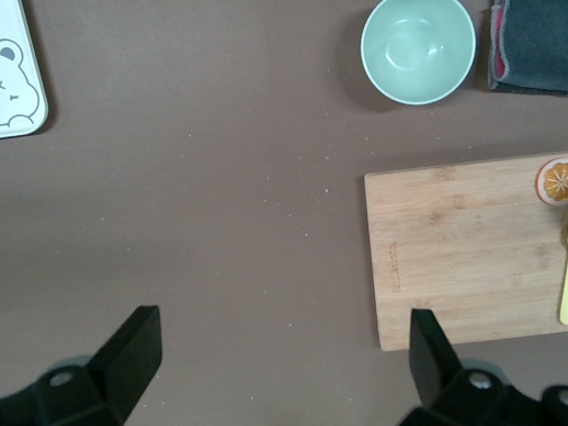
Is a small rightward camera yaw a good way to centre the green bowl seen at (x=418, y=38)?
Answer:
yes
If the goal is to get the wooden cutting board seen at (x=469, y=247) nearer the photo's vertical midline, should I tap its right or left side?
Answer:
right
